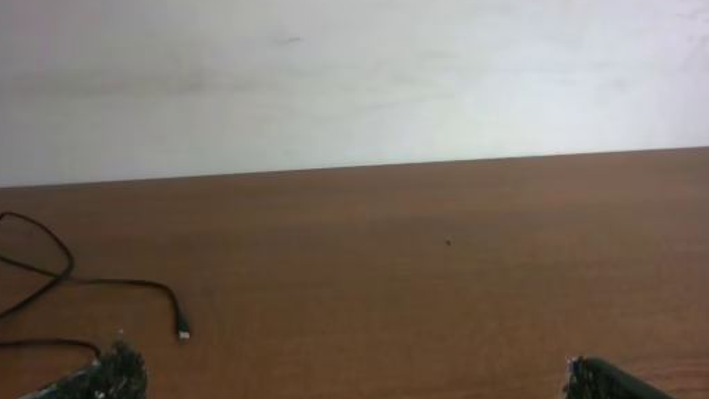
With the point at <585, 341> set to zero depth, the point at <597, 163> sits at 287 mm.
With the point at <326, 355> set to zero depth, the point at <76, 102> sits at 254 mm.
With the point at <219, 383> set to zero depth, the point at <49, 164> sits at 304 mm.
Along the camera's viewing axis, the point at <383, 345> is 331 mm out.
